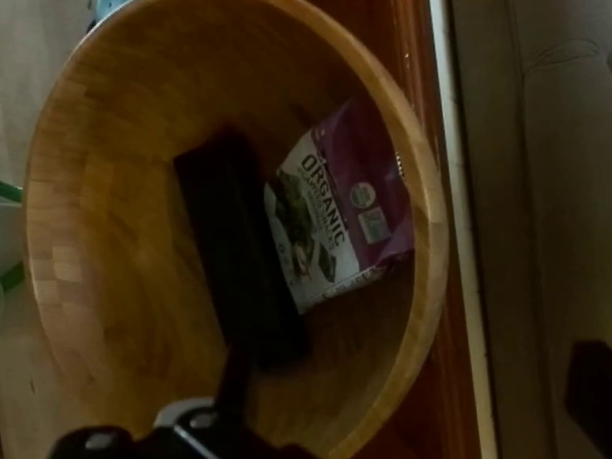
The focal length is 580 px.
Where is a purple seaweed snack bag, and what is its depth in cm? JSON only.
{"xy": [336, 195], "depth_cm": 30.1}
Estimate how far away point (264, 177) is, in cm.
38.0
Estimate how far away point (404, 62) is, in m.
0.365
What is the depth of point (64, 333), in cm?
37.4
